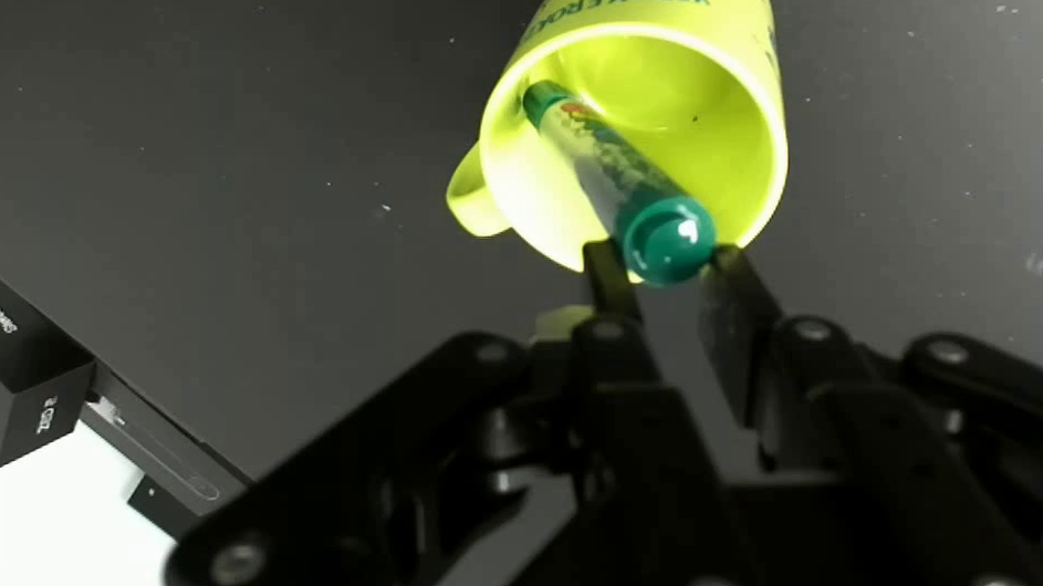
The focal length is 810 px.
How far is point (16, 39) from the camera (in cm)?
37.8
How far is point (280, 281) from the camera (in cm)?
43.6
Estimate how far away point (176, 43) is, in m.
0.36
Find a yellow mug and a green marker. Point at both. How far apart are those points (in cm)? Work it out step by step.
Yellow mug: pixel (681, 69), depth ~ 29.2 cm
Green marker: pixel (657, 220), depth ~ 16.2 cm
Offset across the image ~ 6.0 cm
Depth offset = 29.2 - 16.2 = 13.0 cm
Total distance = sqrt(offset across the image**2 + depth offset**2) = sqrt(6.0**2 + 13.0**2) = 14.3 cm
